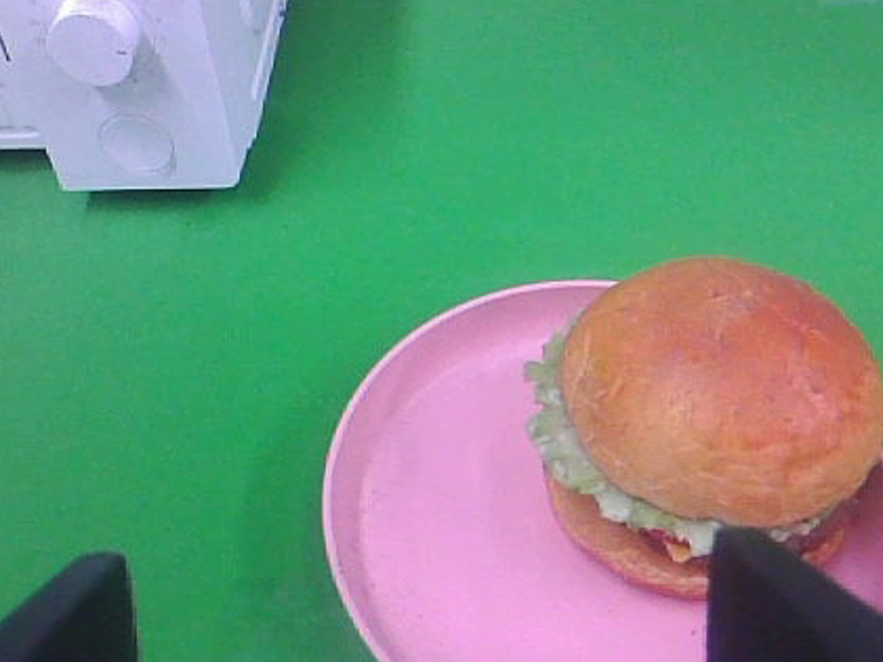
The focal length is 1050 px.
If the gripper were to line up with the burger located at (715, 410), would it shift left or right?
right

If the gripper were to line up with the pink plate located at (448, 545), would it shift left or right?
right

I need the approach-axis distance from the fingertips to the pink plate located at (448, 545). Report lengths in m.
Roughly 0.25 m.

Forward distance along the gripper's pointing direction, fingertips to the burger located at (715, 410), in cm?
Around 20 cm forward.

